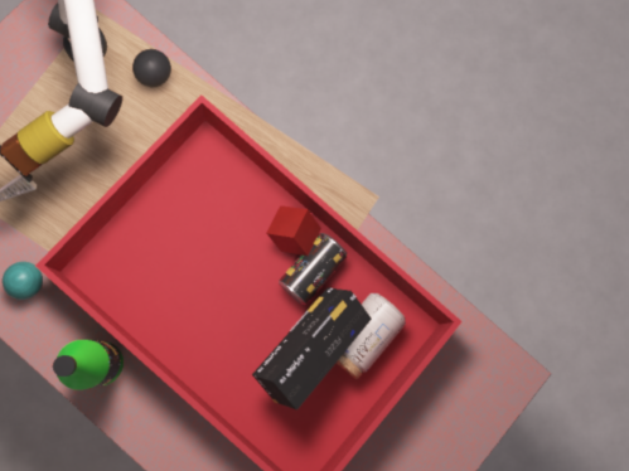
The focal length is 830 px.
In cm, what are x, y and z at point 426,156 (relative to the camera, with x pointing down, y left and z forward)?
(-21.7, -30.9, 227.3)

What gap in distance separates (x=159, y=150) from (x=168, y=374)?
38.3cm

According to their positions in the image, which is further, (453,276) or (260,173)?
(453,276)

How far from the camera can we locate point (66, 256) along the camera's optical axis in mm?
1460

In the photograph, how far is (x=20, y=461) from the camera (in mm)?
2092

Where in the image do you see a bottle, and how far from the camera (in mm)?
(88,364), 1269 mm

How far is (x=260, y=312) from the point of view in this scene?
151.9 centimetres

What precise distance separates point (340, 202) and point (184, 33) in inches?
37.72

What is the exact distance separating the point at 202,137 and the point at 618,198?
4.251ft

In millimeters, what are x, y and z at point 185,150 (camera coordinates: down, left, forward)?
(-159, 240, 1551)

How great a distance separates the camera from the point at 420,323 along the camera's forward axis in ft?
5.04

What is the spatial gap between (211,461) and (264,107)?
107.8 centimetres

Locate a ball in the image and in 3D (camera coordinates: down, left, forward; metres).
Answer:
[22, 280], at (0.076, 0.497, 1.436)

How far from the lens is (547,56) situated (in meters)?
2.34

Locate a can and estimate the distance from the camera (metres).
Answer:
[313,268], 1.470 metres

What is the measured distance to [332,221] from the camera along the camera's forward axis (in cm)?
147.2

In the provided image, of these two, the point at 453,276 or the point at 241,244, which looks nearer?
the point at 241,244

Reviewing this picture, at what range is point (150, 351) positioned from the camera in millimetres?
1496

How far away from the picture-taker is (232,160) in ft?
5.10
